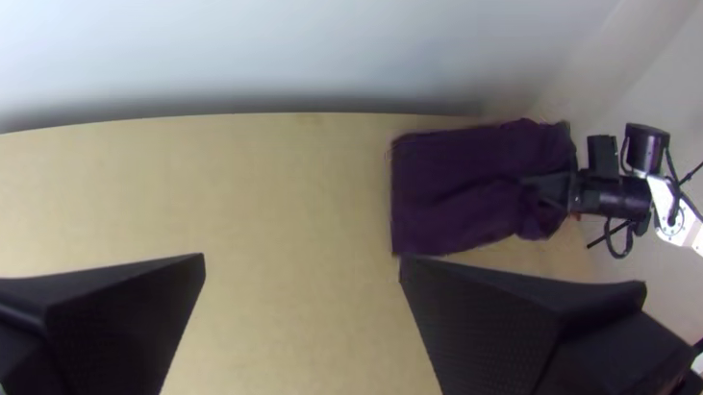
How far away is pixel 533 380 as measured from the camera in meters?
0.05

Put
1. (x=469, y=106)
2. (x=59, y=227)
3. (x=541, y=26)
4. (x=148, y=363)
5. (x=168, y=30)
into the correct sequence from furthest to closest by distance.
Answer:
(x=469, y=106) → (x=541, y=26) → (x=168, y=30) → (x=59, y=227) → (x=148, y=363)

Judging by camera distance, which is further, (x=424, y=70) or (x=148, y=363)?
(x=424, y=70)

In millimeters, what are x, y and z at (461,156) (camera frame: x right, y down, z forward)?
(190, -68, 547)

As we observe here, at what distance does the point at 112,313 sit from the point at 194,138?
1.228 ft

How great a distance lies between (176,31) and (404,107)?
1.746 feet

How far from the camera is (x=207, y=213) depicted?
1.123 ft

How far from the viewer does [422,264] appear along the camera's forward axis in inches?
3.84

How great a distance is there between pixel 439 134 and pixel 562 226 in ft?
1.27

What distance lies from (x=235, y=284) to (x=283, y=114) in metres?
0.26

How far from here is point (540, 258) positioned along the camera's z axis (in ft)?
1.83

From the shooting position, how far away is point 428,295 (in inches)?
3.69

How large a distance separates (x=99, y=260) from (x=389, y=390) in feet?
1.12

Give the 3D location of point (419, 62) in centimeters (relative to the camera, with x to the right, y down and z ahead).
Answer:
(14.7, -27.2, 63.3)

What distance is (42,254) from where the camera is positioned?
0.23m

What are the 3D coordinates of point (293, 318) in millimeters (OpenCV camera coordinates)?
(-57, 128, 329)

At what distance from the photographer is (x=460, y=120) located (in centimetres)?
65.9

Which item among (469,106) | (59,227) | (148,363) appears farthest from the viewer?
(469,106)

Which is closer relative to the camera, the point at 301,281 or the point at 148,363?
the point at 148,363

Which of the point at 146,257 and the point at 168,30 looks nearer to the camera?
the point at 146,257

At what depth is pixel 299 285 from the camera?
0.35 meters

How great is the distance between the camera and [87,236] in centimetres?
26.6

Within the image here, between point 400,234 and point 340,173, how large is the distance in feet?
0.38
